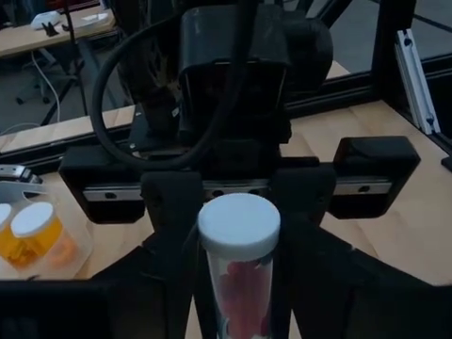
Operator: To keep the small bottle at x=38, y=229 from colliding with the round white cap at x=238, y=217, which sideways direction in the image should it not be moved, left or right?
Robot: Right
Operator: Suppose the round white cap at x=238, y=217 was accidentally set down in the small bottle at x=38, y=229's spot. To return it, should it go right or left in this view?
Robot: Right
